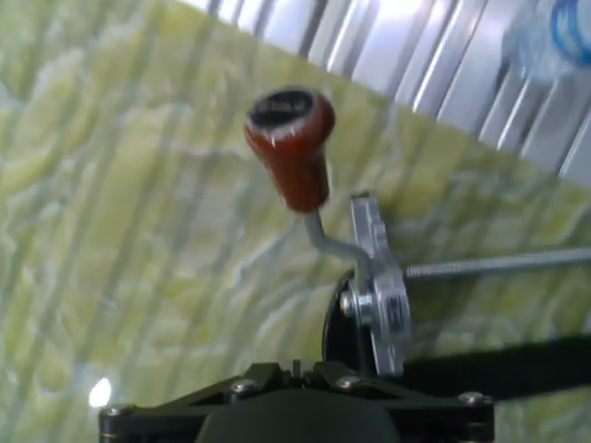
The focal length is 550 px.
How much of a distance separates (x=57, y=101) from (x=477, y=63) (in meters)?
0.34

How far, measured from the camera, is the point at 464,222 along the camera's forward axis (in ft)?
1.57

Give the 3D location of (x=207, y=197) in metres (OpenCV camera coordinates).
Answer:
(-0.075, -0.020, 0.473)

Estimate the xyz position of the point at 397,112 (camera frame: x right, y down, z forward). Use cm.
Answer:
(8.4, -9.1, 46.0)

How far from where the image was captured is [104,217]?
47.6 centimetres

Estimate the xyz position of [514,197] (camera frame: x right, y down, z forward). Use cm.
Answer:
(18.8, -2.1, 47.5)

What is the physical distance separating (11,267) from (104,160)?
12.4 cm

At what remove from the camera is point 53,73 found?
0.45m

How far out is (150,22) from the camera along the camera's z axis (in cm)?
44.4

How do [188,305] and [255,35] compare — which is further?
[188,305]

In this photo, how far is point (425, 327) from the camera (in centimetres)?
49.7

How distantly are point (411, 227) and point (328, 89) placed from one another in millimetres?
138

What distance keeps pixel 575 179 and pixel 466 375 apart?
19.6 cm

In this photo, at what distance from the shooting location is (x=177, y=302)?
0.49 meters

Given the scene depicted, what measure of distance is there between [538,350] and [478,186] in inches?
6.25

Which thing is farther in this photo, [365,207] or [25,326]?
[25,326]

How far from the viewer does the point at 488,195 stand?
0.47 meters

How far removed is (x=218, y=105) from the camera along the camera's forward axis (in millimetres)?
457

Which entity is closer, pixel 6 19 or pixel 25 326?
pixel 6 19

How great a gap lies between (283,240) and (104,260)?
0.15 meters

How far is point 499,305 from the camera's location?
494mm
